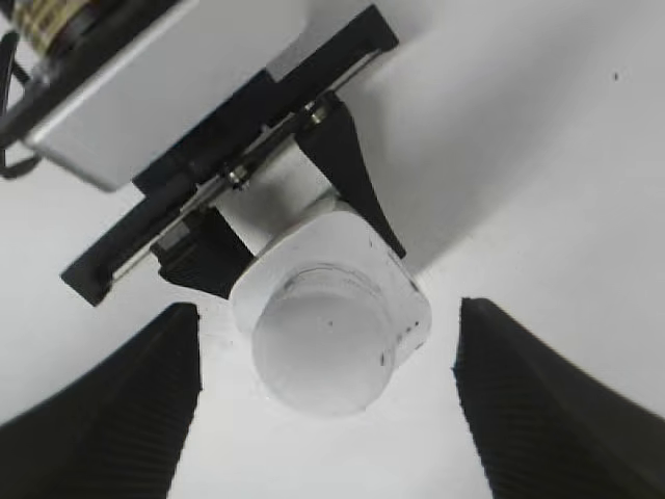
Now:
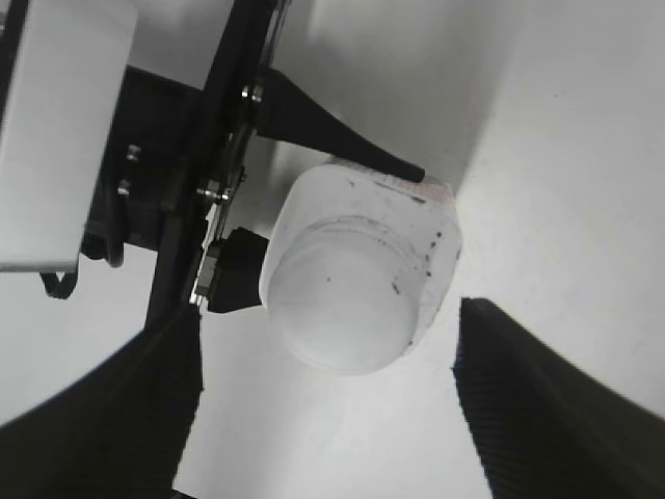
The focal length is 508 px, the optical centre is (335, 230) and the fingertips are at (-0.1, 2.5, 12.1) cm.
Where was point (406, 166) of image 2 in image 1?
[396, 244]
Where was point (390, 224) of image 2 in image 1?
[386, 296]
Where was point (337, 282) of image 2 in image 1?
[335, 328]
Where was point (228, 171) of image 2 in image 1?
[257, 164]
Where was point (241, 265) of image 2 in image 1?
[216, 249]
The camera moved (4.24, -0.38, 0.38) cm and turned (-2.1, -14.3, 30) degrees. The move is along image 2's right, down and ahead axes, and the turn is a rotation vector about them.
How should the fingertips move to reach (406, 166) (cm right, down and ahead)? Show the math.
Same point in image 1: (396, 244)
Lens distortion: small
With the camera's turn undone = (396, 244) rotated by (2.1, 14.3, -30) degrees = (519, 158)
Shift in x = 519 − 406 = 113 px
Pixels from centre = 519 − 335 = 184 px
Depth = (focal length × move right − pixels from centre × move ahead) / shift = (508 × 4.24 − 184 × 0.38) / 113 = (2153.92 − 69.92) / 113 = 2084 / 113 = 18.4 cm
Right of the camera = (x − centre x) × depth / focal length = (406 − 335) × 18.4 / 508 = 2.6 cm
Down from the camera = (y − centre y) × depth / focal length = (166 − 230) × 18.4 / 508 = -2.3 cm
Offset = (right, down, depth) − fingertips = (2.6, -2.3, 18.4) − (-0.1, 2.5, 12.1) = (2.7, -4.8, 6.3) cm
Between the fingers? no
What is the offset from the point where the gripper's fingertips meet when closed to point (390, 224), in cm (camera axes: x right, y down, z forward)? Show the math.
Same point in image 1: (386, 296)
Lens distortion: small
With the camera's turn undone = (386, 296) rotated by (2.1, 14.3, -30) degrees = (538, 211)
Shift in x = 538 − 390 = 148 px
Pixels from centre = 538 − 335 = 203 px
Depth = (focal length × move right − pixels from centre × move ahead) / shift = (508 × 4.24 − 203 × 0.38) / 148 = (2153.92 − 77.14) / 148 = 2076.78 / 148 = 14.0 cm
Right of the camera = (x − centre x) × depth / focal length = (390 − 335) × 14.0 / 508 = 1.5 cm
Down from the camera = (y − centre y) × depth / focal length = (224 − 230) × 14.0 / 508 = -0.2 cm
Offset = (right, down, depth) − fingertips = (1.5, -0.2, 14.0) − (-0.1, 2.5, 12.1) = (1.6, -2.7, 1.9) cm
Between the fingers? no
